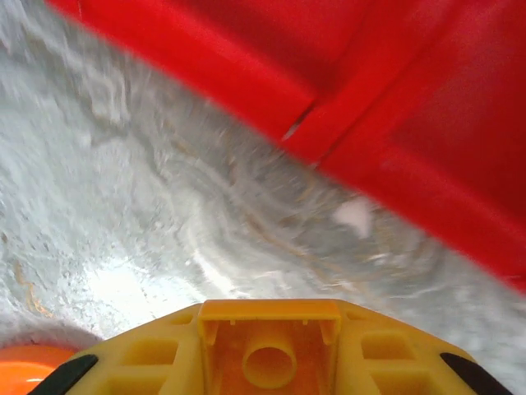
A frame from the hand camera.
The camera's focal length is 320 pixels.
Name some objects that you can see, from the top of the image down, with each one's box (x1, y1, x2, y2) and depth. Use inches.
red plastic container: [48, 0, 526, 291]; 3.9 in
orange plastic object: [0, 345, 74, 395]; 5.7 in

